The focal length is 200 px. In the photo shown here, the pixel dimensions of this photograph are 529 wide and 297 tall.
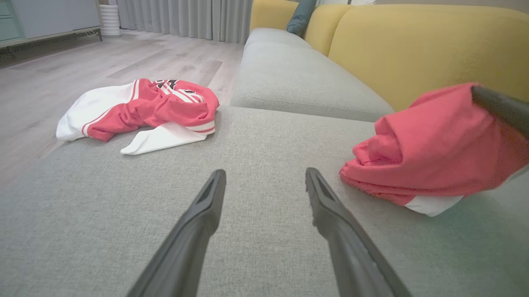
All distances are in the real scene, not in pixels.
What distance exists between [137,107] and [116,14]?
3.348 m

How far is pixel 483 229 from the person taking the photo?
0.229 meters

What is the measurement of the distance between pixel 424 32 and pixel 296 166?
0.753 m

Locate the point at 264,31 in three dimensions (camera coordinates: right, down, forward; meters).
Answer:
(-0.003, -1.229, 1.953)

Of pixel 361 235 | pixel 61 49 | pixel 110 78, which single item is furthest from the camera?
pixel 61 49

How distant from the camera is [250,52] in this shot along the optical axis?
110.8cm

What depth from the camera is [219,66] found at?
206.4 centimetres

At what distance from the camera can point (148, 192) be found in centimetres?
21.8

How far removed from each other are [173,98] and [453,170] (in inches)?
13.41

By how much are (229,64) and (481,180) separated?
2312 millimetres

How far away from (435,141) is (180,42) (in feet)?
11.065

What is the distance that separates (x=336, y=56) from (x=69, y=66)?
2.047m

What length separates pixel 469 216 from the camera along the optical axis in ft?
0.799

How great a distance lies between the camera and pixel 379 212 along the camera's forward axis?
0.759 ft

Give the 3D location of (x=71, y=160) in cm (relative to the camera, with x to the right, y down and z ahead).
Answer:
(-25.1, 0.5, 25.1)

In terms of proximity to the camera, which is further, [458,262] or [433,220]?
[433,220]

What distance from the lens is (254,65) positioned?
0.841m

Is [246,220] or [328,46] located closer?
[246,220]

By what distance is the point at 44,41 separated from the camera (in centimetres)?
202.4

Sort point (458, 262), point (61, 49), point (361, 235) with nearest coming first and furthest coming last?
1. point (361, 235)
2. point (458, 262)
3. point (61, 49)

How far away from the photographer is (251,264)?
6.87 inches

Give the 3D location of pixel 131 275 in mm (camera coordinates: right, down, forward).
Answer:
(-107, 95, 157)

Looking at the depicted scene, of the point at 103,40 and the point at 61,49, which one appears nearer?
the point at 61,49
